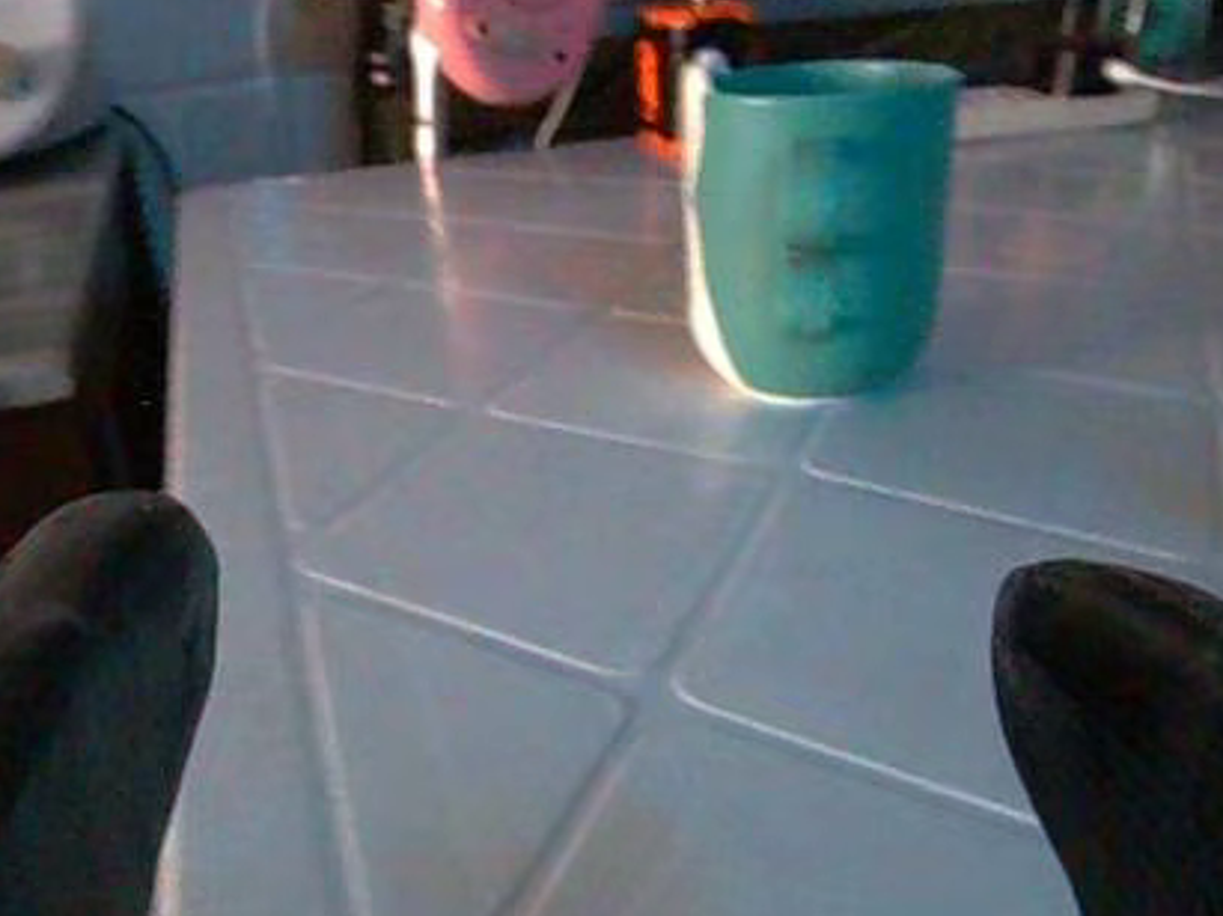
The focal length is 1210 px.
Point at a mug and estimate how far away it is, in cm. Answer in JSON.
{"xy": [816, 179], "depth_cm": 33.1}
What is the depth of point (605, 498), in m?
0.331
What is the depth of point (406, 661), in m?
0.267
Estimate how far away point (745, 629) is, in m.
0.268
